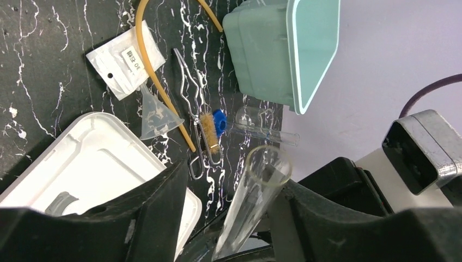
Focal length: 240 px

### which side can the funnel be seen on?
Left.

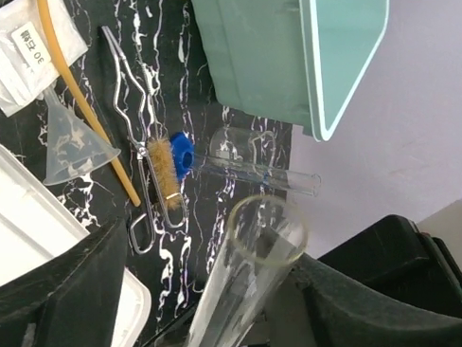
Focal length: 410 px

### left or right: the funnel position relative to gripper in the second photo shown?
Left.

